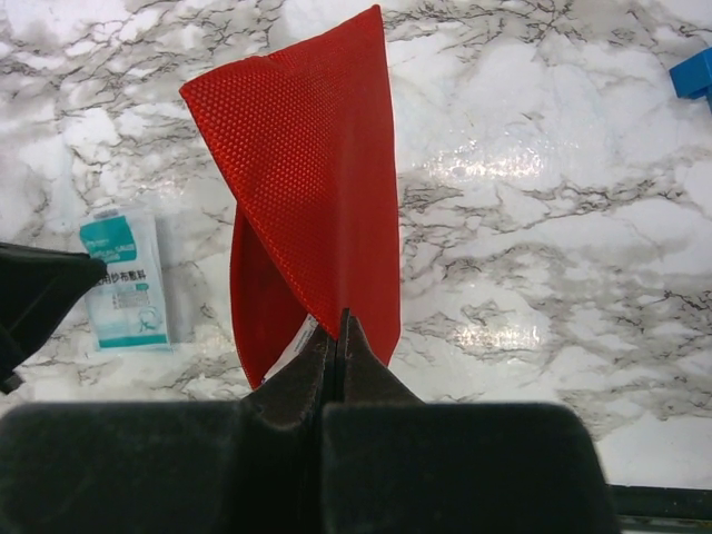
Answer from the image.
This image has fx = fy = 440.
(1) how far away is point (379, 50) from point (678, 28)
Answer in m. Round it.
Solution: 0.23 m
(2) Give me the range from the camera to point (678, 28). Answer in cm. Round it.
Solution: 27 cm
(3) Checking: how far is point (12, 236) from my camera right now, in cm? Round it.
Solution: 34 cm
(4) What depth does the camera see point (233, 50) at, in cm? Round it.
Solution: 30 cm
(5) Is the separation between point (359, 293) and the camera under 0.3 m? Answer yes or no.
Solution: yes
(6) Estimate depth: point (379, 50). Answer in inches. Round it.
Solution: 7 in
